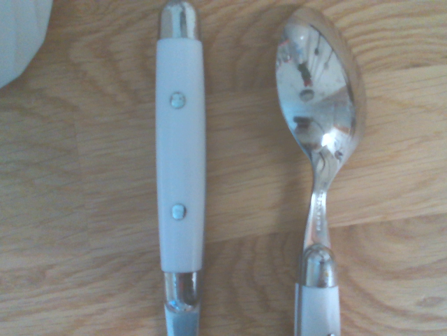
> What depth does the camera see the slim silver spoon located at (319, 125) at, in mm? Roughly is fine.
133
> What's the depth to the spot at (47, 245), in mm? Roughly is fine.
146
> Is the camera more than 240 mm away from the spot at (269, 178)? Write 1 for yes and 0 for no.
0
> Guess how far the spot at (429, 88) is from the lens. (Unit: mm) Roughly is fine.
148
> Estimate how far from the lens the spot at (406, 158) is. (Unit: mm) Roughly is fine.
148
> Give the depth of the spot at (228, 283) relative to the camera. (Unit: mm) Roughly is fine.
147
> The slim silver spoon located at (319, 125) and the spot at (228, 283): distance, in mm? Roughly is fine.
62
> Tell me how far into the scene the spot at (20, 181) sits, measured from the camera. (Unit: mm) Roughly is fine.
147
